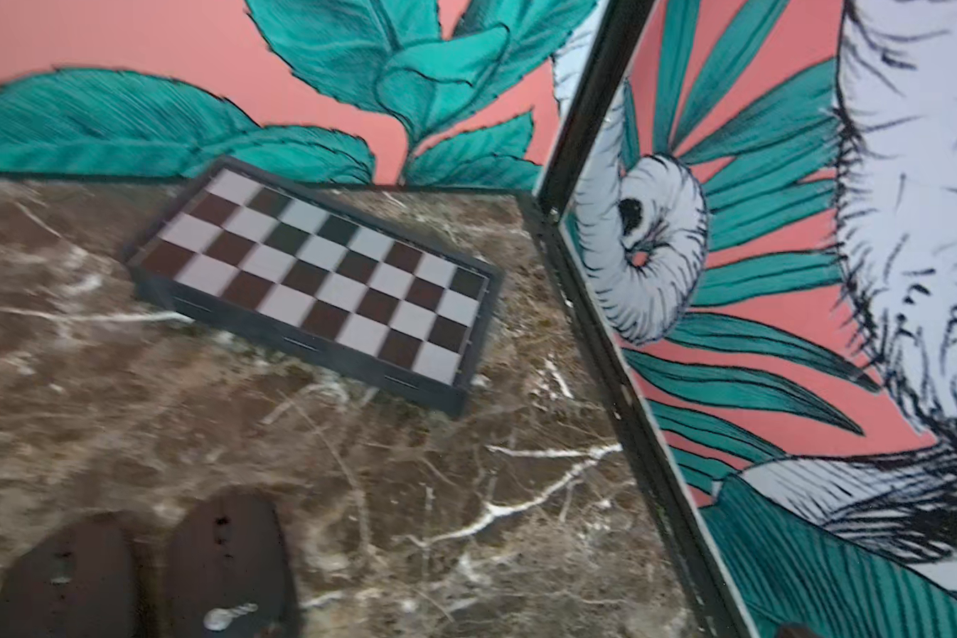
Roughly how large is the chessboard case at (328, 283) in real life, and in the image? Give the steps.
True span ≈ 24.6 cm
Edge pixels: (157, 217), (483, 343)
Apparent span = sqrt((483 - 157)^2 + (343 - 217)^2) = 350 px
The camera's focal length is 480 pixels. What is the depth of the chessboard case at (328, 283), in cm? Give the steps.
Depth = focal length * true span / apparent span = 480 * 24.6 / 350 = 33.7 cm
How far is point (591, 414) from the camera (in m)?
0.421
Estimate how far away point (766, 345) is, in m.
0.383
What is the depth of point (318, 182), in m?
0.477
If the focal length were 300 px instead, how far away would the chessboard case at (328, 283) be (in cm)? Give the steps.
Depth = focal length * true span / apparent span = 300 * 24.6 / 350 = 21.1 cm
